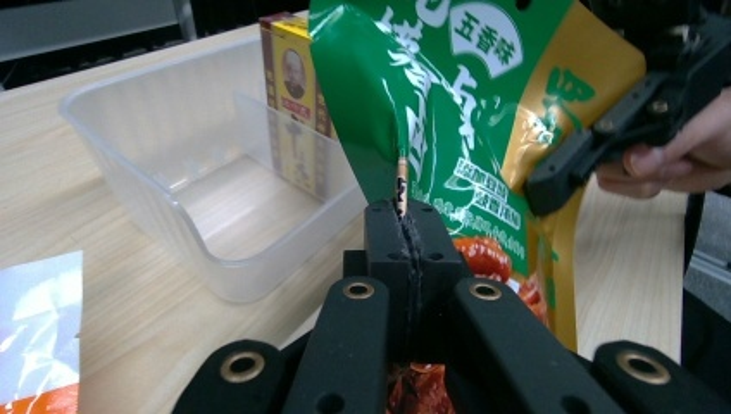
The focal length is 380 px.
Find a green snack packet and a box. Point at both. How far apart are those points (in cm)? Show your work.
Green snack packet: at (461, 81), depth ~ 15.5 cm
Box: at (173, 121), depth ~ 26.9 cm
Gap across the image ~ 17.9 cm
Depth gap = 26.9 - 15.5 = 11.4 cm
Straight-line distance = sqrt(gap across the image**2 + depth gap**2) = sqrt(17.9**2 + 11.4**2) = 21.2 cm
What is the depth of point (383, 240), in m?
0.09
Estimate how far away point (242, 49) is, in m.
0.29
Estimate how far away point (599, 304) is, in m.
0.26
